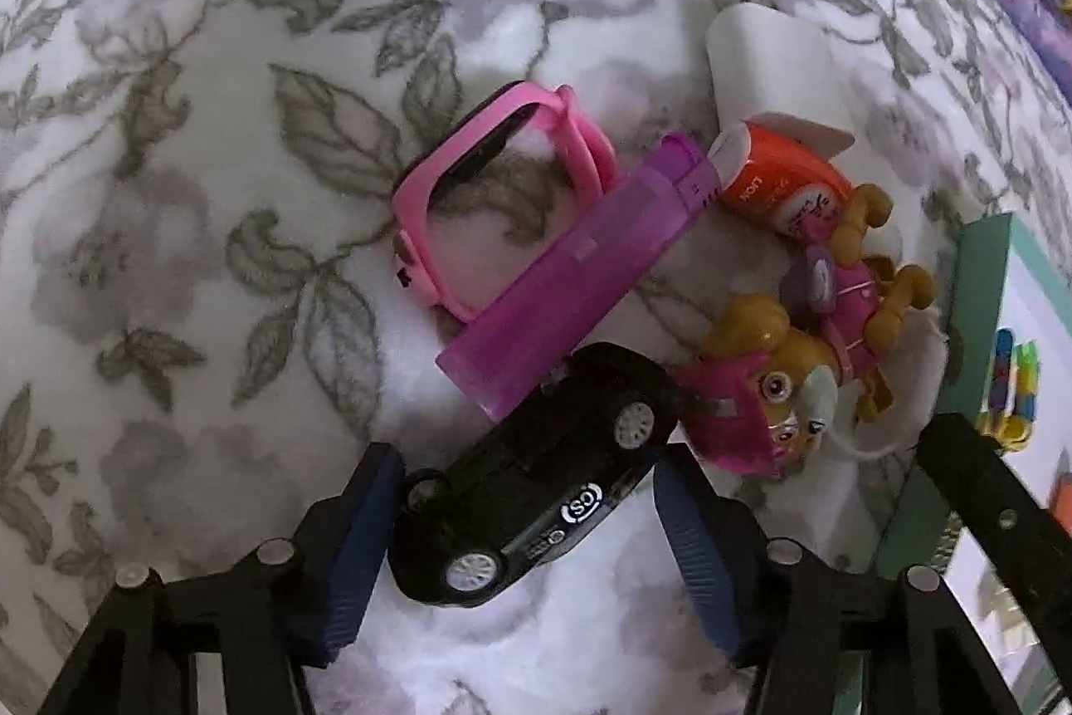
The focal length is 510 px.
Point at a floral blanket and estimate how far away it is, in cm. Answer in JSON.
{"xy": [154, 79], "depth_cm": 11.6}
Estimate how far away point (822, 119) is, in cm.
12.1
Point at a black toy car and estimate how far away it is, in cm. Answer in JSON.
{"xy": [528, 492], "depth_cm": 9.7}
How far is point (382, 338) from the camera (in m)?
0.12
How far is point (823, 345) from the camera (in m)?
0.10
